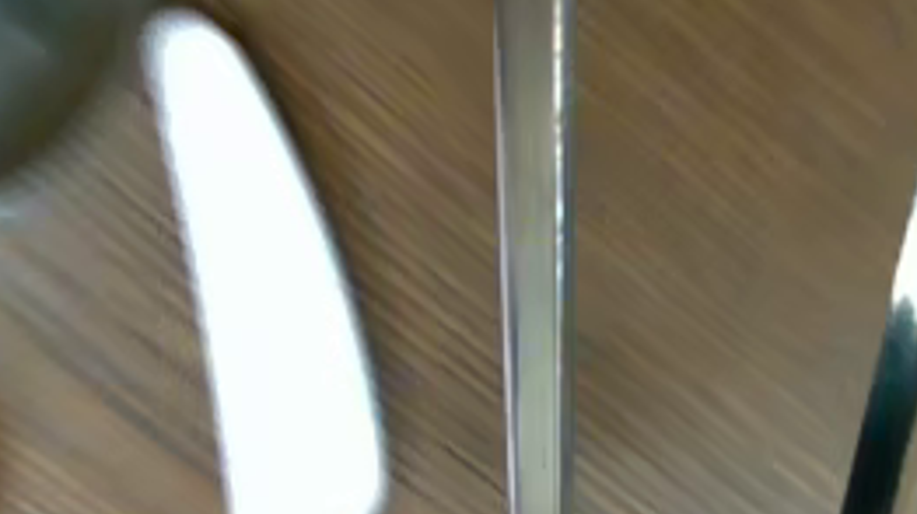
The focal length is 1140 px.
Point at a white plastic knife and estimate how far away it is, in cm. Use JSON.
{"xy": [281, 333], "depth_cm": 16.3}
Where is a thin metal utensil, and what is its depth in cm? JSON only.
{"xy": [40, 1], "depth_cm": 15.6}
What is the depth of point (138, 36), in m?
0.15
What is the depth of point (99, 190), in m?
0.16
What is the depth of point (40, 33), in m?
0.16
